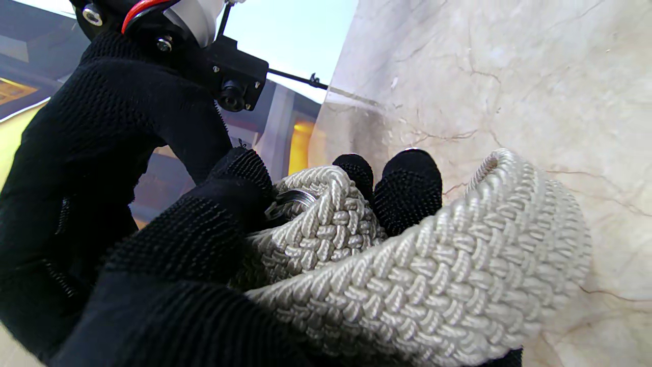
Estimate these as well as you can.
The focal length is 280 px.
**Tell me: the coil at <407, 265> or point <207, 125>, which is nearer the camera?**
coil at <407, 265>

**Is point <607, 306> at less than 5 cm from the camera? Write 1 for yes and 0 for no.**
0

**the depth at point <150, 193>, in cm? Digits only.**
54.0

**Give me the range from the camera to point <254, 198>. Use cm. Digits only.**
8.6

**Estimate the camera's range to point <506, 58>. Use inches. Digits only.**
8.1

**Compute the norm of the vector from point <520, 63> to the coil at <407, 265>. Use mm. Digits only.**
210

